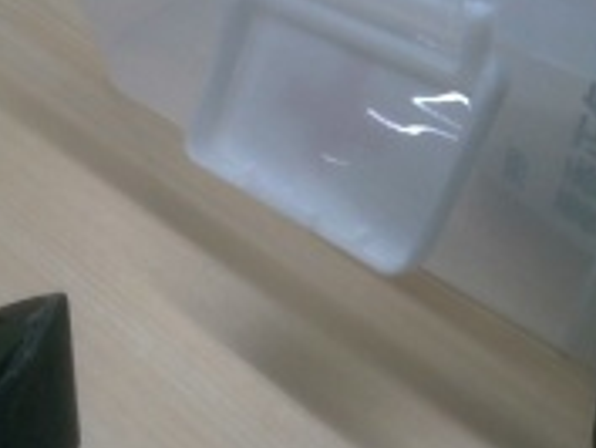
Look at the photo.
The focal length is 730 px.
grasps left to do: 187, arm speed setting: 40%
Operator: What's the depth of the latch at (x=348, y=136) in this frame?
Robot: 162 millimeters
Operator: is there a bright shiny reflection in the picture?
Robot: yes, there are bright squiggly glints near the top right.
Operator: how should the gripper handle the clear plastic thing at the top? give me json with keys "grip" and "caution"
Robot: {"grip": "gentle but steady", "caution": "don't squeeze hard, thin plastic can flex or crack"}
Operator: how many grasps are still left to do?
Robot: there are 187 grasps left to do.
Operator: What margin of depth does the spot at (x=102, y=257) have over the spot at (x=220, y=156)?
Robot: 52 millimeters
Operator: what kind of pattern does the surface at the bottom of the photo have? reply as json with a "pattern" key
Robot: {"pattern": "fine wood-like grain lines"}
